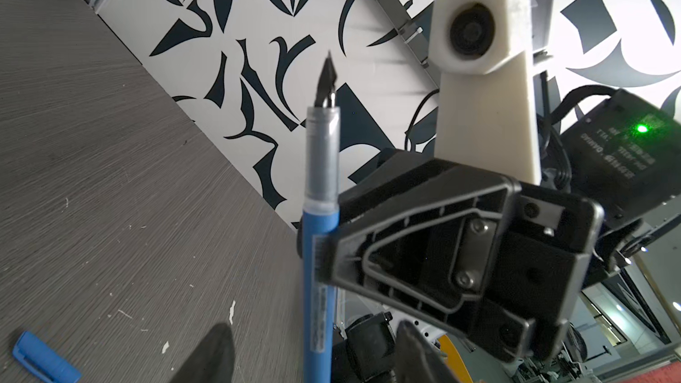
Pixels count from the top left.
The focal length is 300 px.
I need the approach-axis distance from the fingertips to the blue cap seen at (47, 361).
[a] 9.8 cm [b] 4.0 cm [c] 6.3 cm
a
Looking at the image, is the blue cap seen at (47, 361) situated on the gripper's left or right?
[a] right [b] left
b
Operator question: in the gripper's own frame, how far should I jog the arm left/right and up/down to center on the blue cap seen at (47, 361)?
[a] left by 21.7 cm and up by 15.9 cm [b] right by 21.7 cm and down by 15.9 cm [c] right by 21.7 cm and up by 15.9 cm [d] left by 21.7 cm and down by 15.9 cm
d
